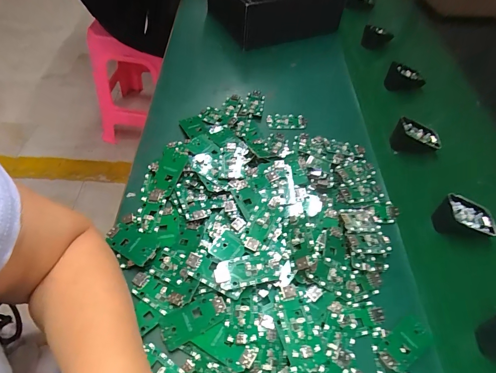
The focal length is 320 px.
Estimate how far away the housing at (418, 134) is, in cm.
49.8
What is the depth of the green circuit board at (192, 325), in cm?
30.8
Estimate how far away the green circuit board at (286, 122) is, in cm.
50.5
